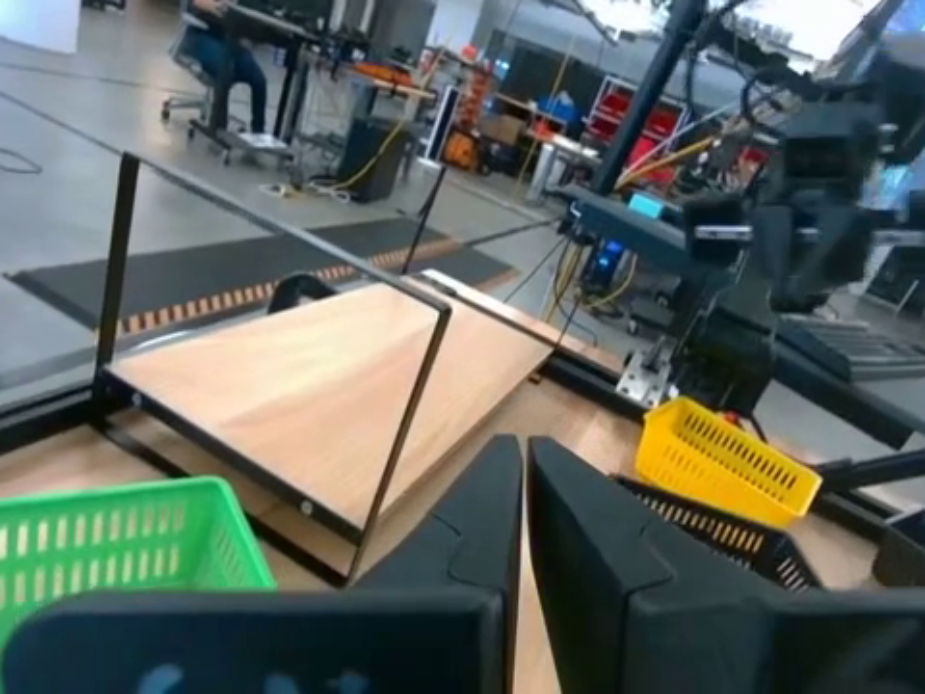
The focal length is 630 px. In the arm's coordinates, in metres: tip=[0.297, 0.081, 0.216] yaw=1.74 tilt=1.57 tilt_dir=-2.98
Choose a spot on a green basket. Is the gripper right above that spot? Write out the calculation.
Green basket: at (99, 540)
Where the gripper would land: below the picture
Gap right in the picture ≈ -0.126 m
Gap up in the picture ≈ 0.143 m
Picture right, in the arm's axes = (cos(yaw), sin(yaw)) = (cos(1.74), sin(1.74)) = (-0.168, 0.986)
Picture up, in the arm's axes = (-sin(yaw), cos(yaw)) = (-0.986, -0.168)
Move = gap right × picture right + gap up × picture up = -0.126 × (-0.168, 0.986) + 0.143 × (-0.986, -0.168) = (-0.120, -0.148) m
Goal = tip + move = (0.297, 0.081) + (-0.120, -0.148) = (0.177, -0.067) m
Distance to move = √((-0.120)² + (-0.148)²) = 0.191 m
Lined up (within 0.02 m)? 0.191 ≥ 0.02, so no
